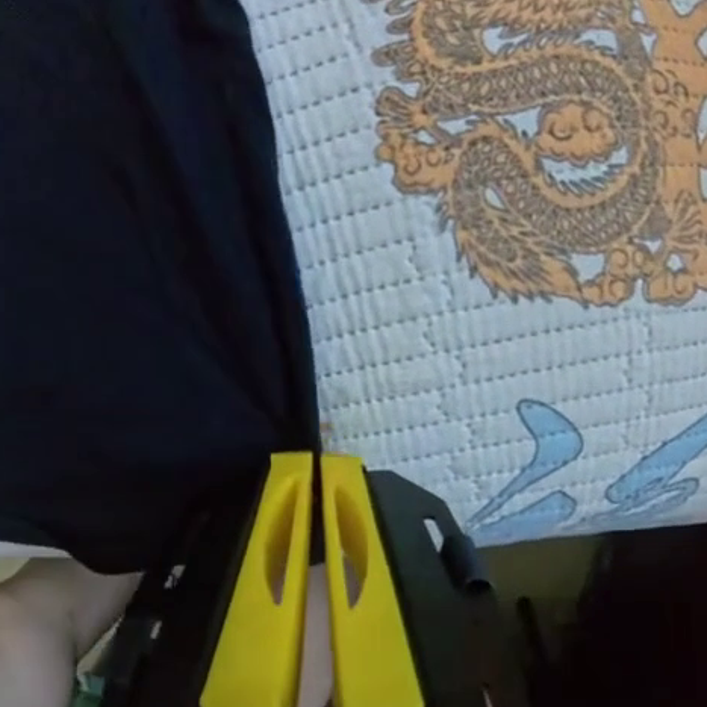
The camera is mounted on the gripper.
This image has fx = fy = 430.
How much distance separates the camera from pixel x=520, y=424?
=> 17.0 cm
Camera-to-pixel x=510, y=305 range?
=> 15.9 cm
is pixel x=483, y=120 further away than 7 cm from cam
Yes or no?
=> yes
What is the distance between the camera and pixel x=535, y=327?
=> 16.0 cm
At what distance from the camera does pixel x=492, y=306 appear?
=> 16.0 cm
